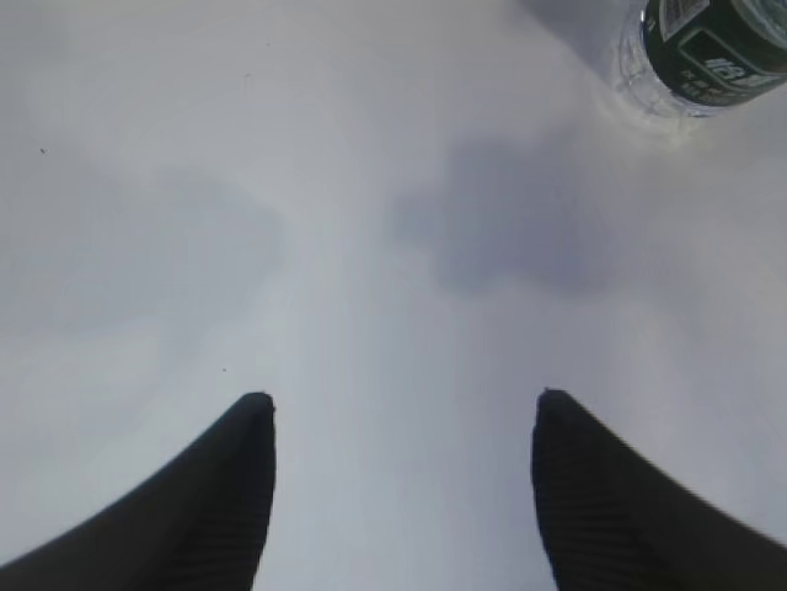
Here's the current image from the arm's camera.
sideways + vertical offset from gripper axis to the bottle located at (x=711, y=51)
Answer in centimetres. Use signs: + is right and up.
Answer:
[10.3, 7.0]
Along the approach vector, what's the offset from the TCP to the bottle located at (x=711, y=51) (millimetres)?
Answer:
118
